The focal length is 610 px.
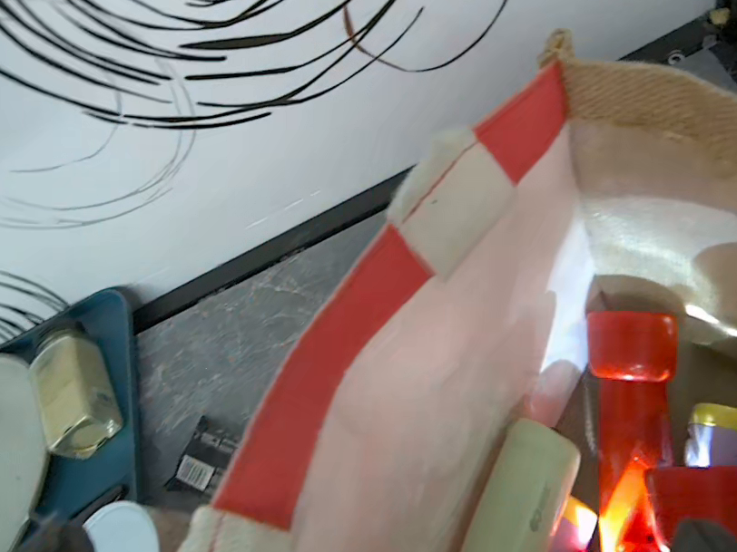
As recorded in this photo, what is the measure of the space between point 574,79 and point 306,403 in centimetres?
12.9

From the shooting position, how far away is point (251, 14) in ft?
1.240

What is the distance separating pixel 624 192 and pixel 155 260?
0.429 meters

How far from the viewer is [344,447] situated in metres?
0.224

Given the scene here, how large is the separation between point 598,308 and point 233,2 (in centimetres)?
27.9

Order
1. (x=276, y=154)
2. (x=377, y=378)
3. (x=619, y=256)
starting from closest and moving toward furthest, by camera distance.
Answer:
(x=377, y=378) < (x=619, y=256) < (x=276, y=154)

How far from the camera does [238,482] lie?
0.611ft

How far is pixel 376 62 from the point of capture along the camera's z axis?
427mm

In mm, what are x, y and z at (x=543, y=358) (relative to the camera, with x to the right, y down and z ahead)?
(94, 40, 332)

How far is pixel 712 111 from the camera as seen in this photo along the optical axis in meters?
0.168

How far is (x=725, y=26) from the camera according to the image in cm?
44.6

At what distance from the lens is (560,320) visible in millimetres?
328

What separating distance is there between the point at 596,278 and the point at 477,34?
197 millimetres

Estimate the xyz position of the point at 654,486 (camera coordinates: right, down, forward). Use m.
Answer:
(0.128, 0.086, 0.279)

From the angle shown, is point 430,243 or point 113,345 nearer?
point 430,243

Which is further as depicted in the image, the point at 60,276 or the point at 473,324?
the point at 60,276

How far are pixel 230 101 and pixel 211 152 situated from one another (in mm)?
50

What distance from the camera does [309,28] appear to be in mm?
395

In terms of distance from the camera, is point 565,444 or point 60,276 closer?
point 565,444

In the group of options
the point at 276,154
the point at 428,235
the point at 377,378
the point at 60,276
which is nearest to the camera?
the point at 428,235

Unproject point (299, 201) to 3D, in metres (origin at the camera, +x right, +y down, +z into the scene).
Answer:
(-0.059, -0.063, 0.527)

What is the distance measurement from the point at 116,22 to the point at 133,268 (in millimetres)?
238

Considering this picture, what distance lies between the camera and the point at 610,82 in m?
0.181
